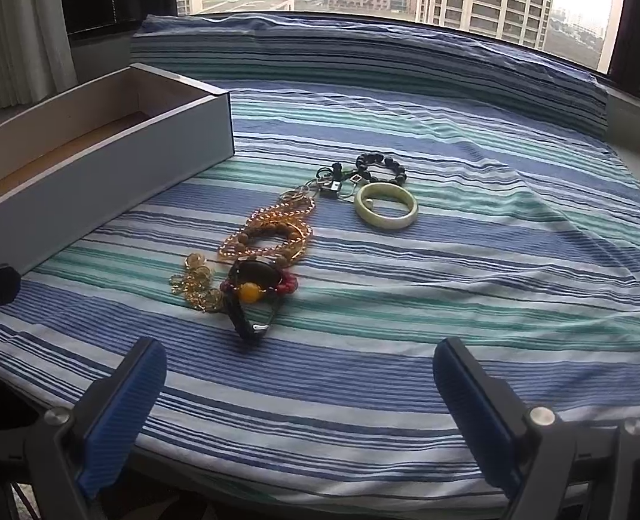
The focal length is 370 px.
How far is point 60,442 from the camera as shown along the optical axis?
61 mm

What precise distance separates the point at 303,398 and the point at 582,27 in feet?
3.65

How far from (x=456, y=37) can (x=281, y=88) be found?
0.42 m

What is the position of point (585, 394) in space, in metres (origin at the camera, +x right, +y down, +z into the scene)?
(0.255, 0.133, 0.266)

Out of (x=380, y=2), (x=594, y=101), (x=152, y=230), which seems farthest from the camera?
(x=380, y=2)

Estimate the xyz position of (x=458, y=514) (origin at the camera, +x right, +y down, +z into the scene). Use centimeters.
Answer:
(10.9, 19.8, 21.8)

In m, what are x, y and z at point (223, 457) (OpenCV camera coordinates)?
(-0.068, 0.147, 0.236)

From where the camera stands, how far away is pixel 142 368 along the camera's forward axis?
9.7cm

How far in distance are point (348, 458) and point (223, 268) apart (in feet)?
0.72

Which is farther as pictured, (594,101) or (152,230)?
(594,101)

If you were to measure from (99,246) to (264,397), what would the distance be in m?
0.27

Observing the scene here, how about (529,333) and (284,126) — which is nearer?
(529,333)

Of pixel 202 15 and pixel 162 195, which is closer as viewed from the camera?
pixel 162 195

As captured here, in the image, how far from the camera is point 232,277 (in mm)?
325

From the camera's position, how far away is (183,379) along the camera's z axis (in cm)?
27.8

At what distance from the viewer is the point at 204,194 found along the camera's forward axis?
1.462 ft

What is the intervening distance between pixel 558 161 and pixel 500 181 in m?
0.20

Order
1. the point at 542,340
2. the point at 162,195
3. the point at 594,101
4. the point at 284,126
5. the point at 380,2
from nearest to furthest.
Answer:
1. the point at 542,340
2. the point at 162,195
3. the point at 284,126
4. the point at 594,101
5. the point at 380,2

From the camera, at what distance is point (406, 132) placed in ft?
1.93

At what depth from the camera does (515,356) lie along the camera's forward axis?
30.1cm

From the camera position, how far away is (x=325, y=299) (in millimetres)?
338

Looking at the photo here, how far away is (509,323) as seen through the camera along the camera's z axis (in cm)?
32.7

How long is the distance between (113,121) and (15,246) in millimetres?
394
